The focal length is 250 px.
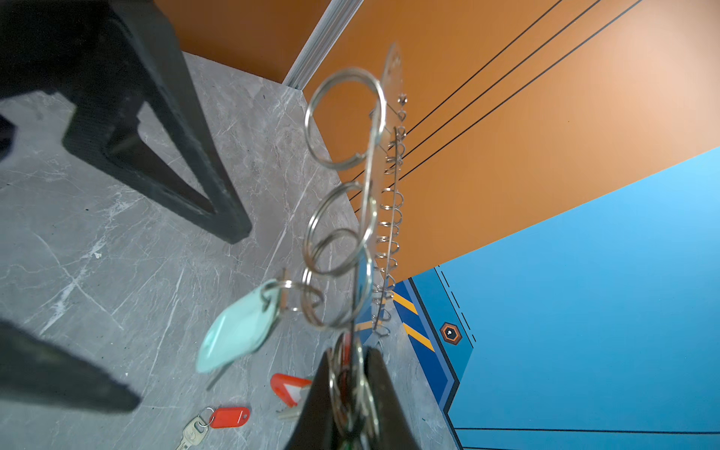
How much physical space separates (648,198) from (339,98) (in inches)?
24.59

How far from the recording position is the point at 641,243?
14.46 inches

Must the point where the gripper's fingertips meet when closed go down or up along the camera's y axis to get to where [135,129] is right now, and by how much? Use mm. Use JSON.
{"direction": "up", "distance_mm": 85}

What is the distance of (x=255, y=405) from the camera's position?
1.153 feet

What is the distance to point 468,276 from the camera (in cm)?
52.3

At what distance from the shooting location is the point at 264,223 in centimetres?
48.6

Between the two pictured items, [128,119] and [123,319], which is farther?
[123,319]

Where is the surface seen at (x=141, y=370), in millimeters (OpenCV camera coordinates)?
(-241, 166, 292)

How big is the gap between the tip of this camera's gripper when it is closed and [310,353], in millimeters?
389

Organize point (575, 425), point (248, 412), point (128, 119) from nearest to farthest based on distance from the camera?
point (128, 119) → point (248, 412) → point (575, 425)

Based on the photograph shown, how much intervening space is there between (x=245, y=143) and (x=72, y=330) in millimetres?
382

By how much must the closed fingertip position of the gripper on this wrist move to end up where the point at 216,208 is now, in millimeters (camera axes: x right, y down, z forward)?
(-57, -54, 14)

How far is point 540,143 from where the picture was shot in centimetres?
42.8

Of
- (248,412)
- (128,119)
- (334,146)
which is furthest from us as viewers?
(334,146)

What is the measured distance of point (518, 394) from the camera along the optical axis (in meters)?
0.487

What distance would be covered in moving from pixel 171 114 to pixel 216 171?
0.022 meters

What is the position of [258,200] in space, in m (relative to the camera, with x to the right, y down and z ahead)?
(-0.183, -0.030, 0.498)

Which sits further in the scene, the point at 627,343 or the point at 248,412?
the point at 627,343

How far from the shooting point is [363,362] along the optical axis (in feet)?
0.295

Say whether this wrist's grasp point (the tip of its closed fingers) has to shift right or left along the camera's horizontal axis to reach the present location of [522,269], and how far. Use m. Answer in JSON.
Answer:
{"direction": "right", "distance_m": 0.314}

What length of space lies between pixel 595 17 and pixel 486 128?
0.188 metres

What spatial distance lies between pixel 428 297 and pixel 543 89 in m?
0.429

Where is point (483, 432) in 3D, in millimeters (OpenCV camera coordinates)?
(280, 428, 535)

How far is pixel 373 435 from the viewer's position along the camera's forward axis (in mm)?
62

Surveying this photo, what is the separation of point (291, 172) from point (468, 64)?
41.9cm

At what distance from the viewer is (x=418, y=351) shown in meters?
0.611

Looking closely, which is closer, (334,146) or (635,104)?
(635,104)
